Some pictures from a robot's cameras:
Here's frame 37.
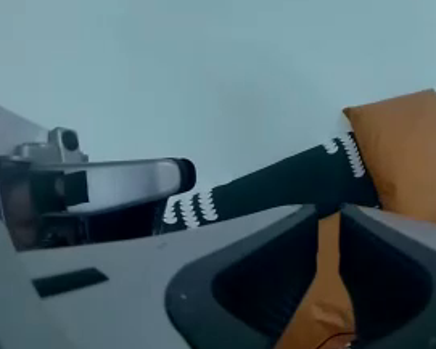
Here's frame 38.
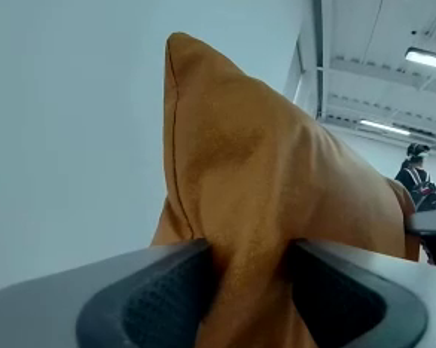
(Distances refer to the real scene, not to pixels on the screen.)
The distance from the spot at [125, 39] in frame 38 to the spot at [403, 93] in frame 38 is 422.0 cm.
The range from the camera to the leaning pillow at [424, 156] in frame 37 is 57.8 cm.
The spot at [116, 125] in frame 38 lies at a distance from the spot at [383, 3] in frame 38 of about 260.1 cm.
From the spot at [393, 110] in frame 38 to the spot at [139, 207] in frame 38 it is 499.5 cm.
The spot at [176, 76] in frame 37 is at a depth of 80.0 cm.
